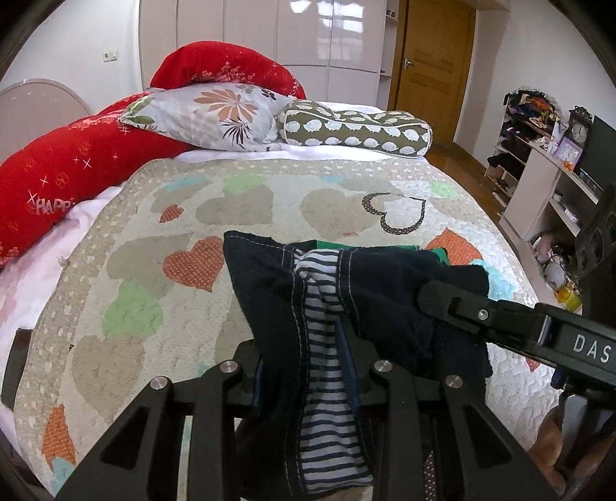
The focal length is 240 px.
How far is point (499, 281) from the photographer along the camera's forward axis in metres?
0.265

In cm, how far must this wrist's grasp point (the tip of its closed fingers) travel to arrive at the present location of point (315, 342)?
2.6

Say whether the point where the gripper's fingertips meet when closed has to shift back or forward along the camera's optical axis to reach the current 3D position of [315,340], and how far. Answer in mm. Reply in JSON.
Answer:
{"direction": "back", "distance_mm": 25}

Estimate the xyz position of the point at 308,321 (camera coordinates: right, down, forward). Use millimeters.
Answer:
(1, 29, 108)

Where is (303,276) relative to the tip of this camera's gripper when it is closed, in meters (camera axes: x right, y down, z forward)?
(-0.001, -0.026, -0.009)

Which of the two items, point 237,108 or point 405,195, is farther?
point 237,108

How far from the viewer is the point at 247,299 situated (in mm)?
106

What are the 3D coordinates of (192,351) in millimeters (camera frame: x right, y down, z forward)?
(-112, 92, 203)

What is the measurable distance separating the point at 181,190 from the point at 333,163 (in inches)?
12.83

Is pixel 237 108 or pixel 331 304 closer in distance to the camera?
pixel 331 304

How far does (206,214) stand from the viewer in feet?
1.128

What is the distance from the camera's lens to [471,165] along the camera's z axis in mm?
1979

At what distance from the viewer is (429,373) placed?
99mm

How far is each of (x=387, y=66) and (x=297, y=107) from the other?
2.205 meters

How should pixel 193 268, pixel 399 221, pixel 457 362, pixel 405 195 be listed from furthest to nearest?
pixel 405 195, pixel 399 221, pixel 193 268, pixel 457 362

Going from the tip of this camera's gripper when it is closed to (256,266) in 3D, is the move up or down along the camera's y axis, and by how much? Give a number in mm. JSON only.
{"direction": "up", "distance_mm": 31}

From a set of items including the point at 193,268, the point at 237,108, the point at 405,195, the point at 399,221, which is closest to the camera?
the point at 193,268

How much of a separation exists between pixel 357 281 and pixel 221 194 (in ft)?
1.091

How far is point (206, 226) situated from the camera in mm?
327

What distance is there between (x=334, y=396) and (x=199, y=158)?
590 mm

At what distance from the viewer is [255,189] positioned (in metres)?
0.390

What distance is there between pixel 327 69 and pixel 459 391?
207.6 centimetres

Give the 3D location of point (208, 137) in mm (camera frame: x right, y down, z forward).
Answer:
(-240, -297, 494)

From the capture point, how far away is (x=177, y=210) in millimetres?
351

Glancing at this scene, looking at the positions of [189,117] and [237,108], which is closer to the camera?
[189,117]

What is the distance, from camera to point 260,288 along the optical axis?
0.362 ft

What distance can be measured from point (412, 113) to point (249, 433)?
116.88 inches
